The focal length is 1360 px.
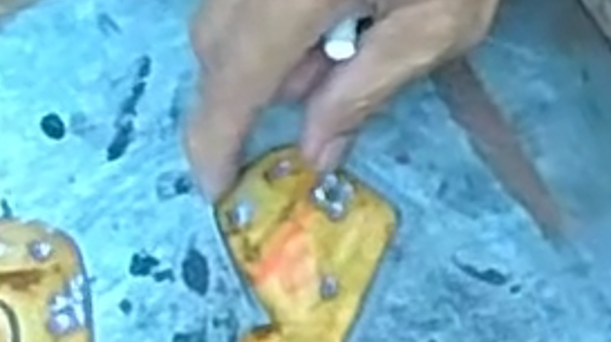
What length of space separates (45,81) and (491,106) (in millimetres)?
137

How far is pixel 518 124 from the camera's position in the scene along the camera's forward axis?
0.42 m

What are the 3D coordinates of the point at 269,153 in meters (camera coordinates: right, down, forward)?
(-0.011, -0.005, 0.415)

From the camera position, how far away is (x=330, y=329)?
0.40 metres

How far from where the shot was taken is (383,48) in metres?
0.38

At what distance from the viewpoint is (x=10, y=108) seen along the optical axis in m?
0.41

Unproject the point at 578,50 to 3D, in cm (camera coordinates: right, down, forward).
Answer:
(8.4, -3.8, 43.5)

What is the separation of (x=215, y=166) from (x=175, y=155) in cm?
2.7

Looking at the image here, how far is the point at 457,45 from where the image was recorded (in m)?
0.38

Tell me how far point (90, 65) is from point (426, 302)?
0.12m

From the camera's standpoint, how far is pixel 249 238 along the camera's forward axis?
16.09 inches

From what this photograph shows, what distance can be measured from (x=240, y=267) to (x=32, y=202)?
0.07 m

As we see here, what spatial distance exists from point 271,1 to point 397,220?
9.0 cm

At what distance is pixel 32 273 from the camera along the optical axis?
1.310 ft

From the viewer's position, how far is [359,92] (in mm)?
386

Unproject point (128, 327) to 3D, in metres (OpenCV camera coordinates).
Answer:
(-0.052, 0.046, 0.400)

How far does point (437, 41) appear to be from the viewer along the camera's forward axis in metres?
0.38

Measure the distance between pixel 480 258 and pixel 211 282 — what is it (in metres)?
0.08
